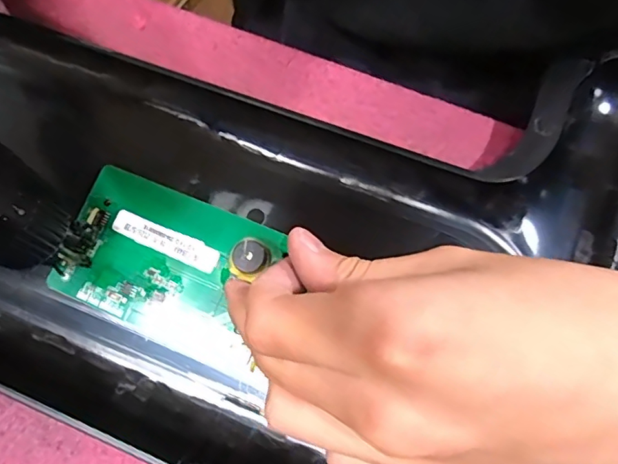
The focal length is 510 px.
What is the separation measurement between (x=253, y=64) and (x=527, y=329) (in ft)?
0.569

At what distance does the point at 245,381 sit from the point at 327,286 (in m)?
0.066

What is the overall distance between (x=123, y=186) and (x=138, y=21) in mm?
89

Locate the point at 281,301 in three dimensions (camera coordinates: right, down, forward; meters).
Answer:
(-0.008, 0.021, 0.151)

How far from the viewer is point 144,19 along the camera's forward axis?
0.250 meters

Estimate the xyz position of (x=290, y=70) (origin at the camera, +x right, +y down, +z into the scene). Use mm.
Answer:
(-9, -77, 242)

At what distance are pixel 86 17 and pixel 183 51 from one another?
0.183ft

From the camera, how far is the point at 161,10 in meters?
0.252

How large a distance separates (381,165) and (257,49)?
0.273 feet

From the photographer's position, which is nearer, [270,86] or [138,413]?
[138,413]

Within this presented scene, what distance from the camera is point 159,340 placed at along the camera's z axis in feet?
0.702

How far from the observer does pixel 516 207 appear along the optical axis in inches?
8.70

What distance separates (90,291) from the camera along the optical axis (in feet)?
0.701

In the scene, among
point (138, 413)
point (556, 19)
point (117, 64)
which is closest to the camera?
point (138, 413)

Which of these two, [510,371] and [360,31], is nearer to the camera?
[510,371]

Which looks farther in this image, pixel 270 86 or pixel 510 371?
pixel 270 86

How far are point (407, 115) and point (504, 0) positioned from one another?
0.111m

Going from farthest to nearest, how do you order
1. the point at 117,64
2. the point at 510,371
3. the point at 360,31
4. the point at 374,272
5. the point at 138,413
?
the point at 360,31, the point at 117,64, the point at 138,413, the point at 374,272, the point at 510,371

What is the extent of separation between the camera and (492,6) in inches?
11.62

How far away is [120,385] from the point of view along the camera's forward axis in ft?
0.682

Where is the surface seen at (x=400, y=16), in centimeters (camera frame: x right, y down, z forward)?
(5.8, -13.7, 32.8)

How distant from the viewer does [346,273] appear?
168mm

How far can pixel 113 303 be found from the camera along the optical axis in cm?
21.4
